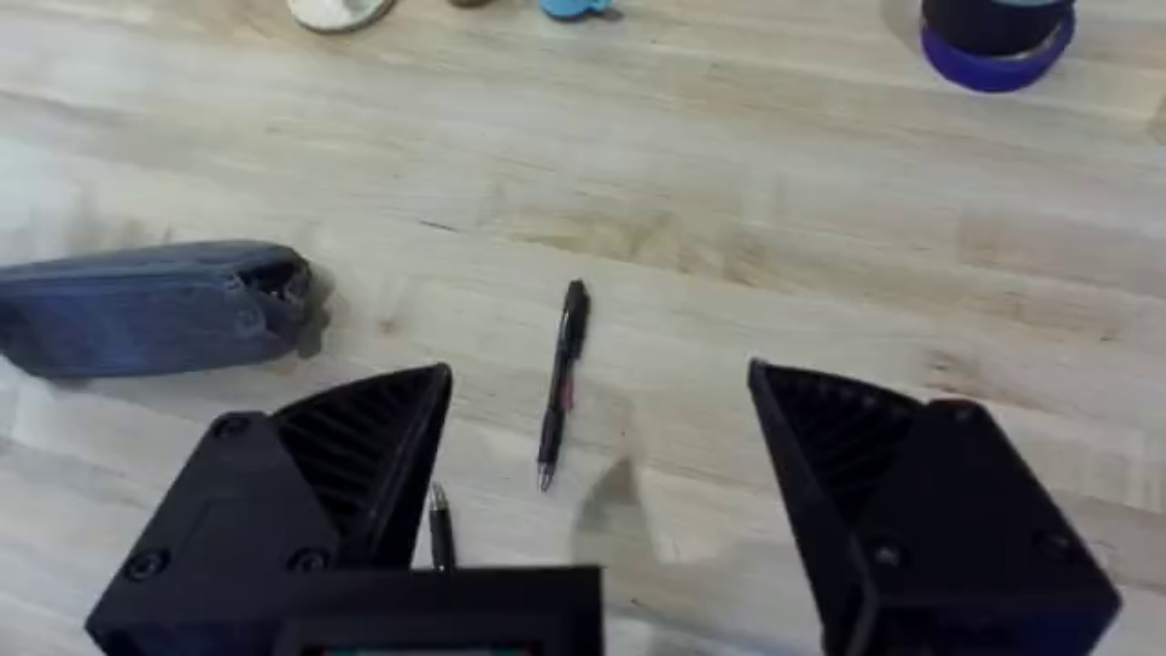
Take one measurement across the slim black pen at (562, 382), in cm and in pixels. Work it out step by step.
Real span ≈ 14.4 cm
Endpoints: (543, 491), (581, 281)
Span in the image = √((581 - 543)² + (491 - 281)²) = 213 px
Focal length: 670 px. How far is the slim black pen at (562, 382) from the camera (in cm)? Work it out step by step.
Depth = focal length · real span / span in the image = 670 · 14.4 / 213 = 45.3 cm
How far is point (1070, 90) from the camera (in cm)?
48.3
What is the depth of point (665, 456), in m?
0.429
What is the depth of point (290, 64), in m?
0.567
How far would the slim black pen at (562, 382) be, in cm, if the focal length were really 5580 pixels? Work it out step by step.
Depth = focal length · real span / span in the image = 5580 · 14.4 / 213 = 377.2 cm
